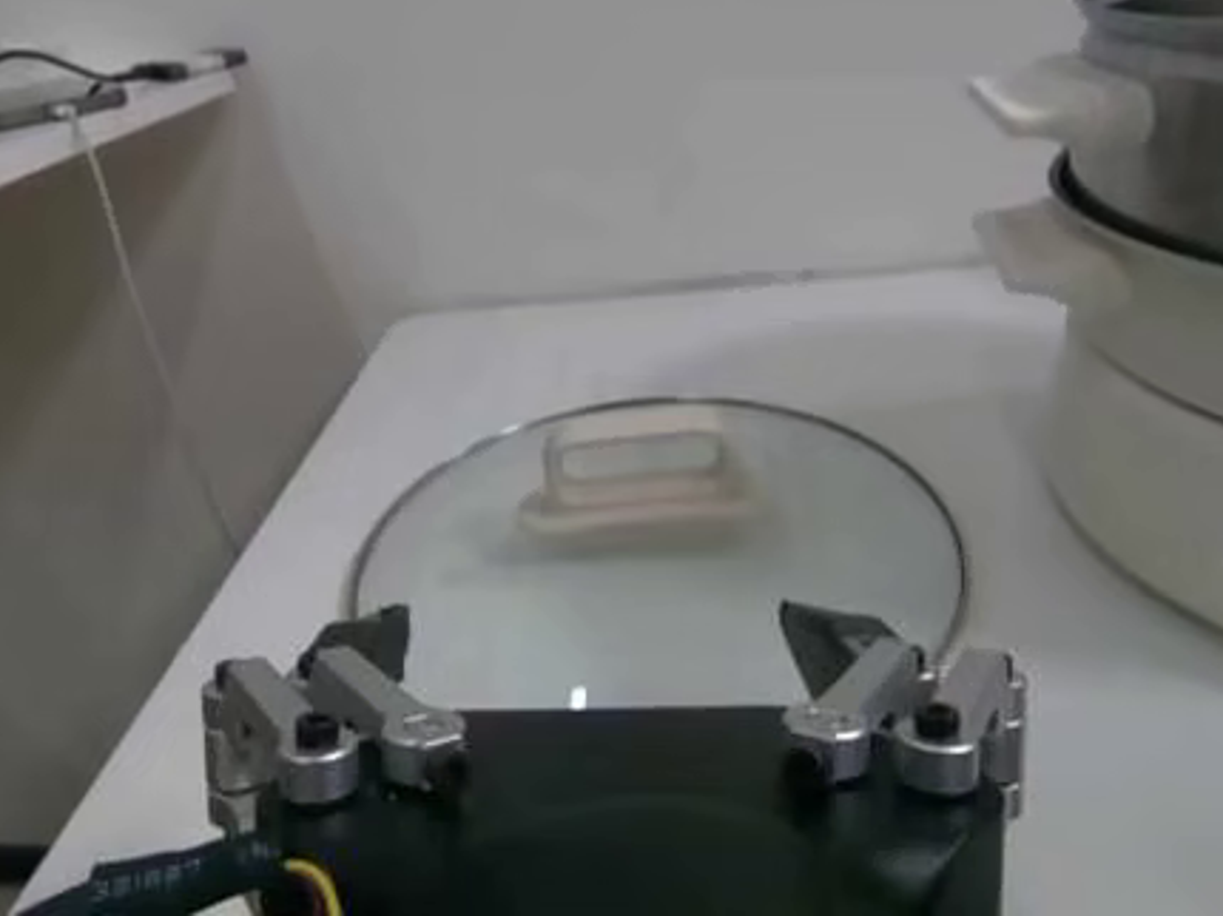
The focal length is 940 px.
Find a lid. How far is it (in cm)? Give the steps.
Position in the image: (593, 553)
Edges: (359, 554), (962, 554)
Size in pixels = 962 - 359 = 603 px
Real size ≈ 28.4 cm
Depth = focal length * real size / size in pixels = 940 * 28.4 / 603 = 44.3 cm
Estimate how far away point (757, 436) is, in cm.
52.0
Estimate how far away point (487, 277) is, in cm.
75.7
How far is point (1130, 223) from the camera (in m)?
0.332
